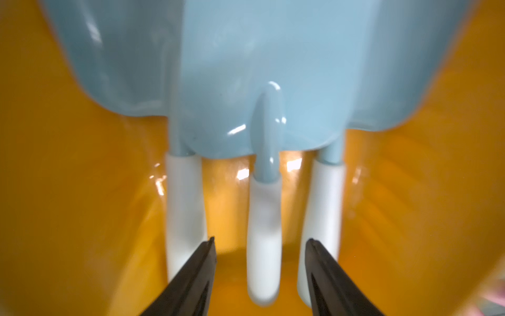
Seen from the hand camera, aiming at the pale handle near 323,213 calls for a shift up.
The fingertips would draw even with the pale handle near 323,213 after a forward move of 0.01 m.
The off-center distance of the pale handle near 323,213 from the gripper centerline is 0.04 m right.
